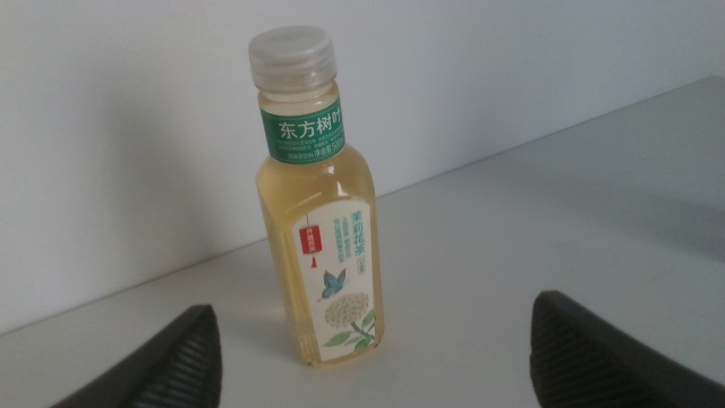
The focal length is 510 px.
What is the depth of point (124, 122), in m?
0.34
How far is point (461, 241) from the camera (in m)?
0.42
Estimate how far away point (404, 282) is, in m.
0.38
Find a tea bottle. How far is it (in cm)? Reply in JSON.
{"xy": [315, 204], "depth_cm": 25.3}
